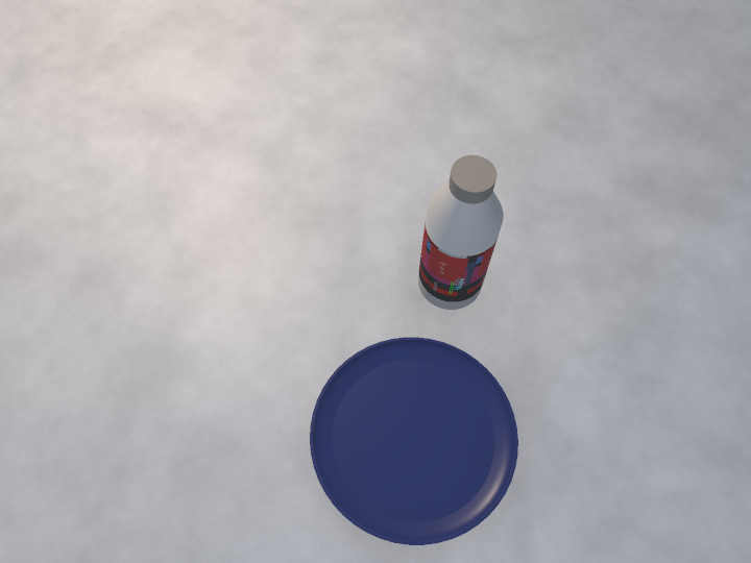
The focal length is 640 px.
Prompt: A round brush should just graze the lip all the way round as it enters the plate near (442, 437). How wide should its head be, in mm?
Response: 151

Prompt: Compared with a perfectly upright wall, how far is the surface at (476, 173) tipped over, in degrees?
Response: 90

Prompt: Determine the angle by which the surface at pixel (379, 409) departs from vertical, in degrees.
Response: 90

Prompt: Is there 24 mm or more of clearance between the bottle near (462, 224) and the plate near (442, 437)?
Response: yes

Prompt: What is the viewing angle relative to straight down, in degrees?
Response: 28

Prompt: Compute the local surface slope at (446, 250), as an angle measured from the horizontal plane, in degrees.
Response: 90

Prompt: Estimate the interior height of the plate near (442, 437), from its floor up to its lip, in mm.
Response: 9

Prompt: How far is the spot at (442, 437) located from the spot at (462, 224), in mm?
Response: 165

